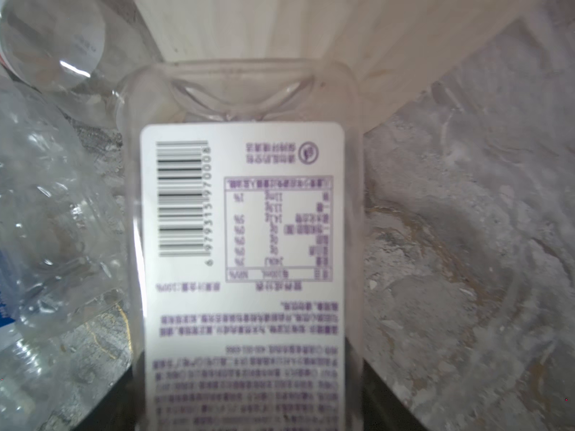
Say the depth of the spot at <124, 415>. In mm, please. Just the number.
57
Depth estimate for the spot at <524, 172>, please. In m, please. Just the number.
0.214
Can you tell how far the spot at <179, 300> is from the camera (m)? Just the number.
0.055
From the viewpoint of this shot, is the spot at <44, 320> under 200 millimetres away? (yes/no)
yes
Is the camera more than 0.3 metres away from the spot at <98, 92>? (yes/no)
no
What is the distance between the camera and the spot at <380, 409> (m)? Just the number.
0.066
